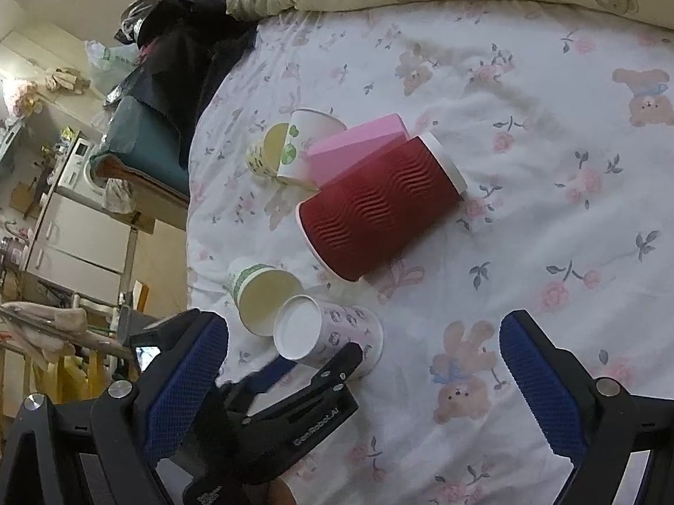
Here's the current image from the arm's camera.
the dark red ribbed cup seen at <363, 219> width (real):
8 centimetres
viewer distance to the patterned paper cup seen at <312, 328>:
25 centimetres
the dark red ribbed cup seen at <363, 219> actual length:
13 centimetres
